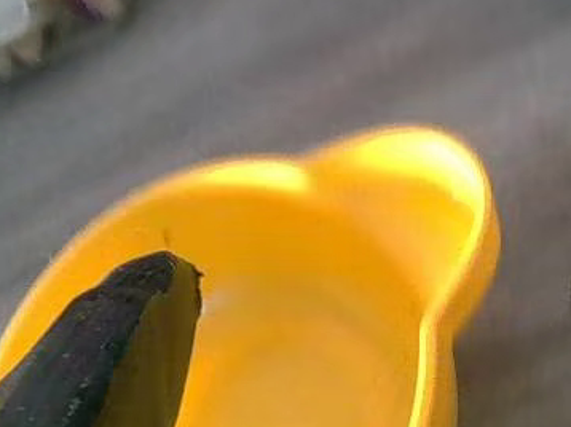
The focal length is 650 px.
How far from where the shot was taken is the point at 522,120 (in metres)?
0.19

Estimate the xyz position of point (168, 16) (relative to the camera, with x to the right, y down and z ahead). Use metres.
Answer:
(-0.052, -0.089, 0.298)

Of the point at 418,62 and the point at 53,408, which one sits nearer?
the point at 53,408

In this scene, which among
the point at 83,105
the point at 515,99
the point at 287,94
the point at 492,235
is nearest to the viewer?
the point at 492,235

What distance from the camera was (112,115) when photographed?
0.899 feet

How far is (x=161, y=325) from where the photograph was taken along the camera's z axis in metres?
0.08

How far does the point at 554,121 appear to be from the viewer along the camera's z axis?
7.10 inches

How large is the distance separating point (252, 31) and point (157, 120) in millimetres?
53

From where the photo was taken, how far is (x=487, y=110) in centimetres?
19.3

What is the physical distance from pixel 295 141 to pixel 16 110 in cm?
15.8

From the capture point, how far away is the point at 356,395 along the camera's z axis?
153 millimetres

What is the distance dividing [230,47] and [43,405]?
22.1 centimetres

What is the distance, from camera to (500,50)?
0.20 m

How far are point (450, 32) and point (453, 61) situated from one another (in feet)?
0.05

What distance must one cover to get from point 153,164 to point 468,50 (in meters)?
0.12

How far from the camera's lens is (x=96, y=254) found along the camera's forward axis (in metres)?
0.15

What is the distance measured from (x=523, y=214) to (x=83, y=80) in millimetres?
211

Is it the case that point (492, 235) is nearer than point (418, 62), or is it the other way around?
point (492, 235)

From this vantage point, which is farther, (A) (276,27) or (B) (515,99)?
(A) (276,27)

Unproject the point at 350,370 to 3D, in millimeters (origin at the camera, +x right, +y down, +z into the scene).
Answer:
(16, 38, 156)

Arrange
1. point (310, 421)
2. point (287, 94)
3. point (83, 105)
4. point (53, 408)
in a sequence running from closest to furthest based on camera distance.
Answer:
point (53, 408), point (310, 421), point (287, 94), point (83, 105)

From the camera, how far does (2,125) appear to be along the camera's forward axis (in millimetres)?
308

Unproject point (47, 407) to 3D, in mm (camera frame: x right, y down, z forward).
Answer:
(-23, 18, 62)
